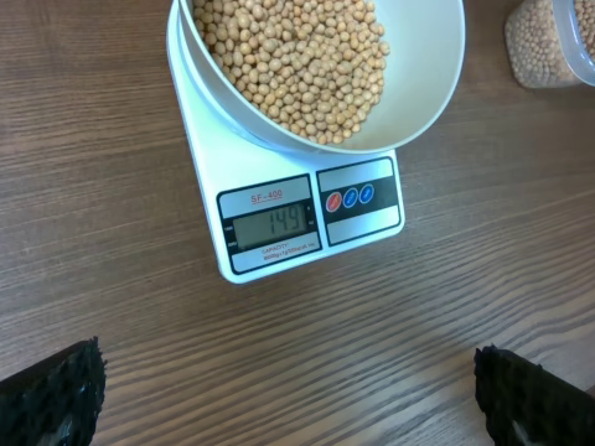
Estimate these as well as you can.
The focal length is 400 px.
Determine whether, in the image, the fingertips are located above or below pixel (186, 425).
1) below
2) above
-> 2) above
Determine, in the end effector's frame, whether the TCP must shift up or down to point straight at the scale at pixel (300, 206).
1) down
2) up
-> 1) down
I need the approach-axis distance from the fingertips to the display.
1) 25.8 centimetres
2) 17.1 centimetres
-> 2) 17.1 centimetres
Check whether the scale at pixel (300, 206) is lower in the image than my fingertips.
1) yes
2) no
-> 2) no
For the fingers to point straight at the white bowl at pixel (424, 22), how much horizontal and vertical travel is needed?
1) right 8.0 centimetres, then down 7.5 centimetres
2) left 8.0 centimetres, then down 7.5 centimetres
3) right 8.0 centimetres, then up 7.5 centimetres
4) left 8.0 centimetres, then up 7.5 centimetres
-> 3) right 8.0 centimetres, then up 7.5 centimetres
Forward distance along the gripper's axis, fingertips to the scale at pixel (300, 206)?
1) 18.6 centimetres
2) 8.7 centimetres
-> 1) 18.6 centimetres
